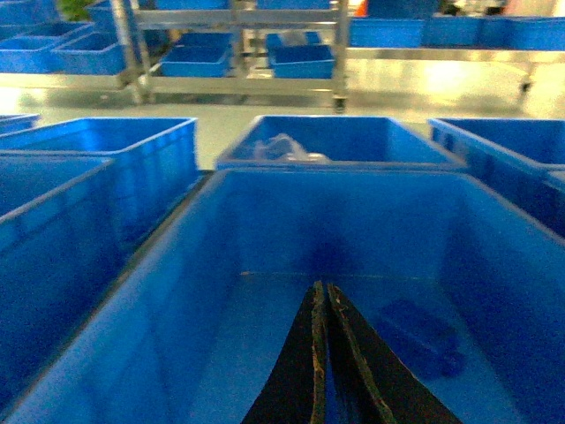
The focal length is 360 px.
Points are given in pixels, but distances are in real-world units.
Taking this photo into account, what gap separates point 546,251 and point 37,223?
0.471 metres

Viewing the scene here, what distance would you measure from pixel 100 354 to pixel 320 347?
0.149 m

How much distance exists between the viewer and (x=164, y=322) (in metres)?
0.259

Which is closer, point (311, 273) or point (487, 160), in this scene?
point (311, 273)

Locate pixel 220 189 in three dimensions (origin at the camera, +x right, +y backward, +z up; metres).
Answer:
(-0.082, -0.414, 0.037)

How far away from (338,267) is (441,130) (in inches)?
19.04

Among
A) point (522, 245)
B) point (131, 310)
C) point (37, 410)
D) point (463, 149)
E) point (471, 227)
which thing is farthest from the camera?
point (463, 149)

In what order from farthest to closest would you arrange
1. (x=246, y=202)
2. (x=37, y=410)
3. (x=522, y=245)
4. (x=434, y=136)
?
(x=434, y=136), (x=246, y=202), (x=522, y=245), (x=37, y=410)

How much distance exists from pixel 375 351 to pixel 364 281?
437 millimetres

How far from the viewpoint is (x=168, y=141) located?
29.22 inches

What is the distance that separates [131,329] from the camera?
8.21 inches

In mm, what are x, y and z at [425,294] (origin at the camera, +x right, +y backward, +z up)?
(177, -471, -97)

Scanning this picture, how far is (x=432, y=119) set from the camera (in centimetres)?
86.5

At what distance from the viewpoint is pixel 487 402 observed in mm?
330

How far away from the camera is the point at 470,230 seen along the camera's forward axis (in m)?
0.413

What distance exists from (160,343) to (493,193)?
1.178ft

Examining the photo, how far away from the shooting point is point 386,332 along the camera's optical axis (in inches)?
14.62

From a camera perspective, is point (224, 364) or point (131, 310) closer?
point (131, 310)

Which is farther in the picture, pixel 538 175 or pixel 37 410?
pixel 538 175

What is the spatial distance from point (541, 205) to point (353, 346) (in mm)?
502

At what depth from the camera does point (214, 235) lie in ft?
1.278

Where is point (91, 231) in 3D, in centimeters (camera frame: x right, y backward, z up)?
(-25.8, -45.9, -1.3)

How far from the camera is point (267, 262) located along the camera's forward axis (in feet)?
1.675
